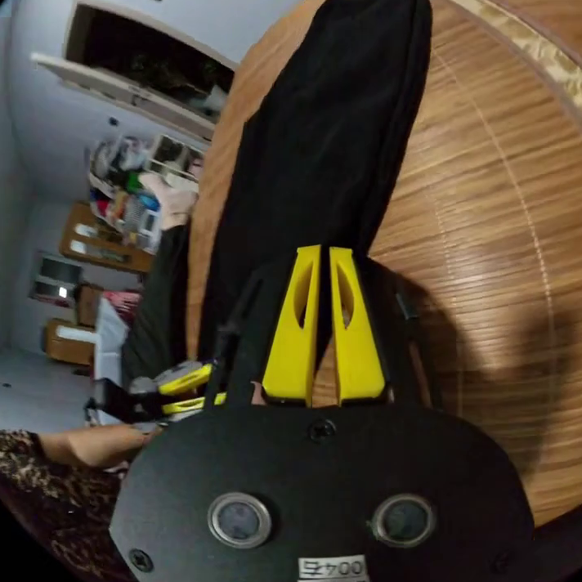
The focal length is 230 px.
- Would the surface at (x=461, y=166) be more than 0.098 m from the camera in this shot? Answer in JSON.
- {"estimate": true}
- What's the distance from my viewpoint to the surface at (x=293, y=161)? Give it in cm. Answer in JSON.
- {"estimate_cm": 28}
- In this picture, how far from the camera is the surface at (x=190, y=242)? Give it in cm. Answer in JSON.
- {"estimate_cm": 65}
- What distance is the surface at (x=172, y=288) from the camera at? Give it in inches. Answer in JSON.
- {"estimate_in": 22}
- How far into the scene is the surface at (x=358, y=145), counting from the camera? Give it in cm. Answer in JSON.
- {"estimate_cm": 19}
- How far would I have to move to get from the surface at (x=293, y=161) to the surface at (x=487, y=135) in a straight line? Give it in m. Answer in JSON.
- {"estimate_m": 0.23}
